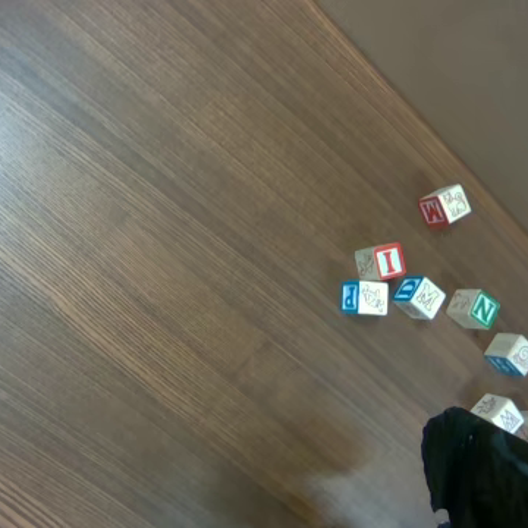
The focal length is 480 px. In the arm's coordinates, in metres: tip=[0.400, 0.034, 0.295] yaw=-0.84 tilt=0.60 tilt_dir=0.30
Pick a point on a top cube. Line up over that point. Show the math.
Top cube: at (443, 206)
Where the gripper would land: (103, 335)
Error right in the picture: about 0.316 m
Error up in the picture: about 0.124 m
Picture right, in the arm's axes = (cos(yaw), sin(yaw)) = (cos(-0.84), sin(-0.84)) = (0.667, -0.745)
Picture up, in the arm's axes = (-sin(yaw), cos(yaw)) = (0.745, 0.667)
Move = error right * picture right + error up * picture up = 0.316 * (0.667, -0.745) + 0.124 * (0.745, 0.667) = (0.303, -0.153) m
Target = tip + move = (0.400, 0.034) + (0.303, -0.153) = (0.703, -0.119) m
Distance to move = sqrt(0.303^2 + (-0.153)^2) = 0.339 m
Lined up to begin with (within 0.02 m)? 0.339 >= 0.02, so no
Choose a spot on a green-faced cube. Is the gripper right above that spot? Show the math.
Green-faced cube: at (473, 307)
Where the gripper would land: (103, 335)
Error right in the picture: about 0.349 m
Error up in the picture: about 0.025 m
Picture right, in the arm's axes = (cos(yaw), sin(yaw)) = (cos(-0.84), sin(-0.84)) = (0.667, -0.745)
Picture up, in the arm's axes = (-sin(yaw), cos(yaw)) = (0.745, 0.667)
Move = error right * picture right + error up * picture up = 0.349 * (0.667, -0.745) + 0.025 * (0.745, 0.667) = (0.251, -0.243) m
Target = tip + move = (0.400, 0.034) + (0.251, -0.243) = (0.651, -0.209) m
Distance to move = sqrt(0.251^2 + (-0.243)^2) = 0.349 m
Lined up (within 0.02 m)? 0.349 >= 0.02, so no
